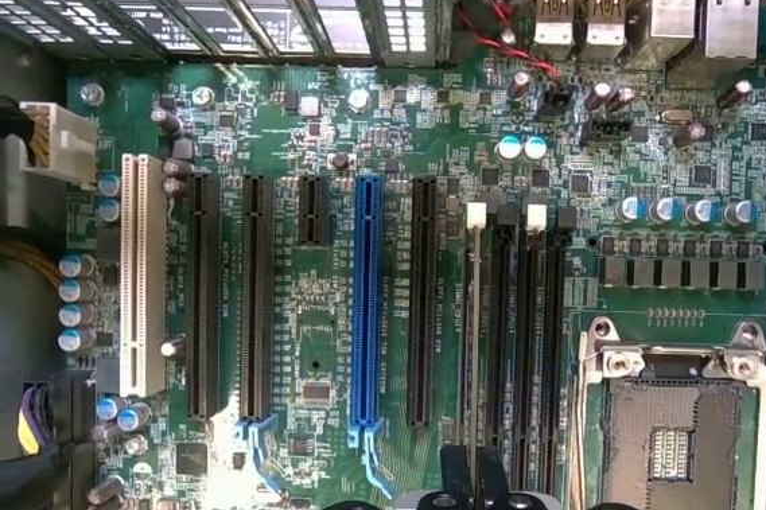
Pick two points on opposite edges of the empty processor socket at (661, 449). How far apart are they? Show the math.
Actual size ≈ 4.9 cm
Edges: (606, 445), (734, 456)
Apparent size = √((734 - 606)² + (456 - 445)²) = 128 px
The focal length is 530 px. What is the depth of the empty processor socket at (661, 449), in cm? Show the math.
Depth = focal length × actual size / apparent size = 530 × 4.9 / 128 = 20.3 cm
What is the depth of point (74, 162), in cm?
18.5
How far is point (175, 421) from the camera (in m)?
0.203
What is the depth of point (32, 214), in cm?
18.9
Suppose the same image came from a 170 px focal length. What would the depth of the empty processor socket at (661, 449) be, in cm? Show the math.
Depth = focal length × actual size / apparent size = 170 × 4.9 / 128 = 6.5 cm
